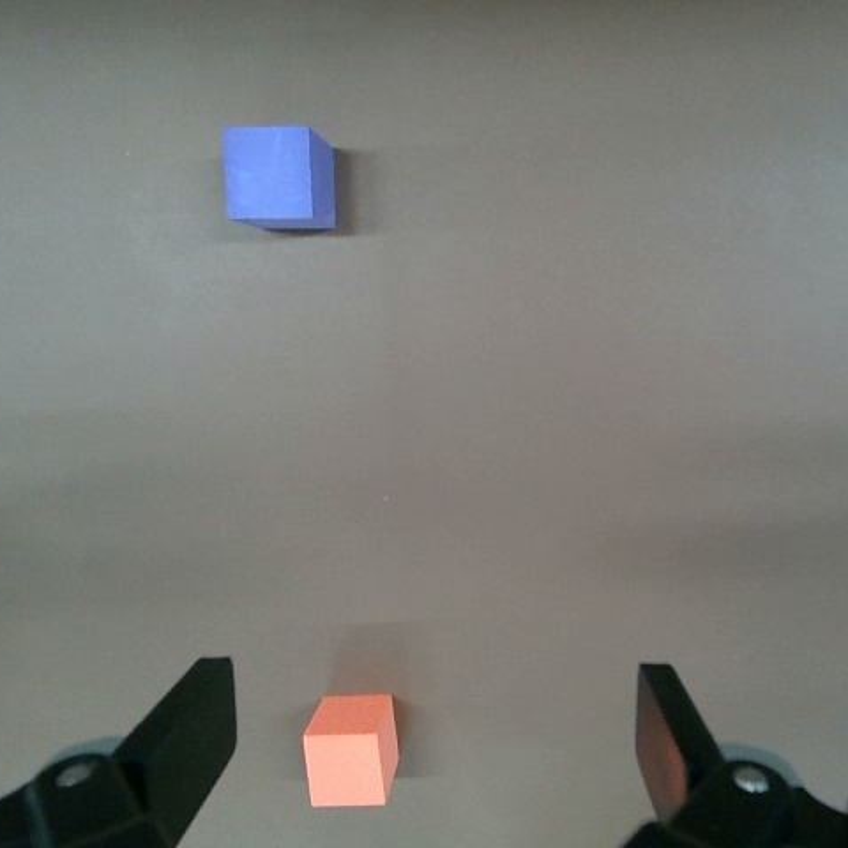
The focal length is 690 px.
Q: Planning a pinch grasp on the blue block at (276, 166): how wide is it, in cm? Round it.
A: approximately 7 centimetres
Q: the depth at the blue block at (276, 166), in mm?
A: approximately 460 millimetres
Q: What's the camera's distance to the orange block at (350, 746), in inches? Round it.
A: approximately 21 inches
